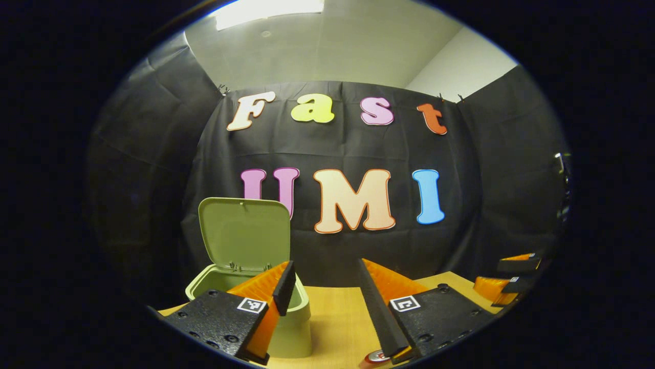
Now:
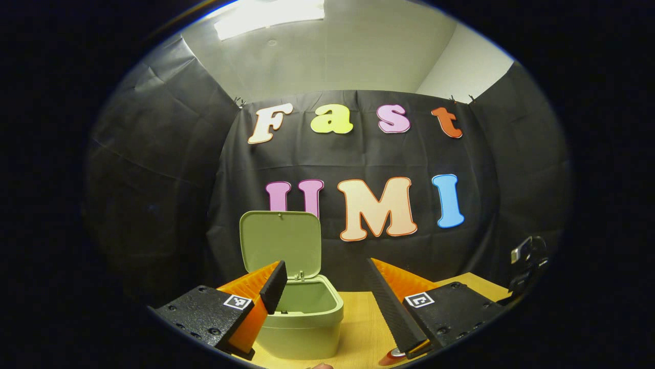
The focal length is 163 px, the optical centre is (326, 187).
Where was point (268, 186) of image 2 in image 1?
[243, 174]
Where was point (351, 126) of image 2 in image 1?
[332, 116]
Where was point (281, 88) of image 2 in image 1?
[268, 77]
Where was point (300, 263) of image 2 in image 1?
[268, 255]
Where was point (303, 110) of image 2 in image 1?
[285, 99]
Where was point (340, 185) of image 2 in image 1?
[316, 175]
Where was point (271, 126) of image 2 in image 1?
[251, 113]
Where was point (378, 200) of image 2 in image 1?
[356, 191]
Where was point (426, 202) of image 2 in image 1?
[405, 196]
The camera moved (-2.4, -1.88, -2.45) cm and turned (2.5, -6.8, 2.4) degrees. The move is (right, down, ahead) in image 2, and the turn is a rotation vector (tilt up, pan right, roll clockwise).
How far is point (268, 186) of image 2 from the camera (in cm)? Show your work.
In image 1: (243, 174)
Lens distortion: too large to triangulate
Depth ≈ 78.2 cm
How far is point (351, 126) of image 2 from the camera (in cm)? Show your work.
In image 1: (332, 116)
Lens distortion: too large to triangulate
Depth ≈ 79.5 cm
